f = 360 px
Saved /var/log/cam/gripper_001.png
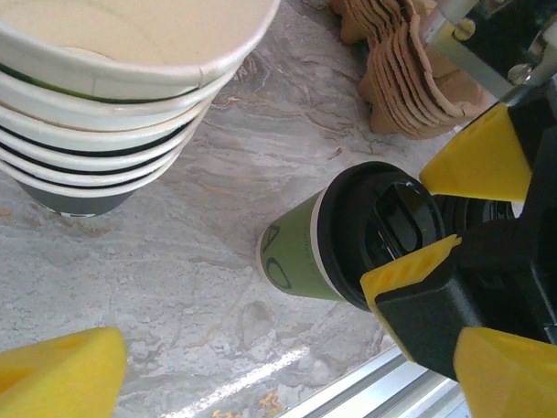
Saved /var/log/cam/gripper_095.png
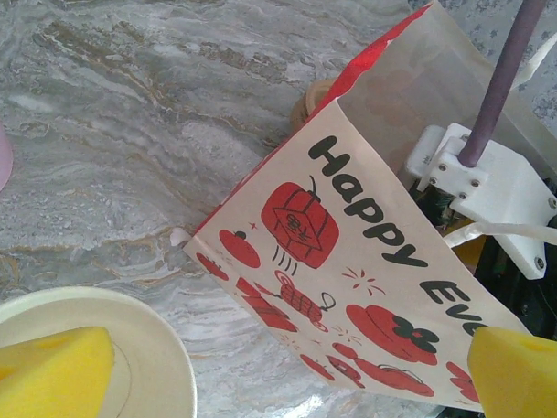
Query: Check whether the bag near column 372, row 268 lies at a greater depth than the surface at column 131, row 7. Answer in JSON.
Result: {"result": false}
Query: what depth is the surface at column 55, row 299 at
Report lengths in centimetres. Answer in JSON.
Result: {"result_cm": 12.6}
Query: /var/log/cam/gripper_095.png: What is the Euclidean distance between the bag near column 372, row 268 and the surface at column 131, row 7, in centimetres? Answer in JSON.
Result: {"result_cm": 40.7}
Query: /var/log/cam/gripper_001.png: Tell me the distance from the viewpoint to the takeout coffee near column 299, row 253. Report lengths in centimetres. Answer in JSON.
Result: {"result_cm": 21.5}
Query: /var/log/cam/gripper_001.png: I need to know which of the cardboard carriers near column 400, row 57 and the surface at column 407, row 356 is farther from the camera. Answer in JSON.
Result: {"result": "cardboard carriers near column 400, row 57"}
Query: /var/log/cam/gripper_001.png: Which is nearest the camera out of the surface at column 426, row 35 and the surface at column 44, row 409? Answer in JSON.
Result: {"result": "surface at column 44, row 409"}
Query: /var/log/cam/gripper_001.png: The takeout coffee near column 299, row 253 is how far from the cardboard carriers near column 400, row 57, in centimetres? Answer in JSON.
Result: {"result_cm": 22.0}
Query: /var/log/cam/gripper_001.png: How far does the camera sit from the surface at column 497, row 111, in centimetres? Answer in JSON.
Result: {"result_cm": 17.7}
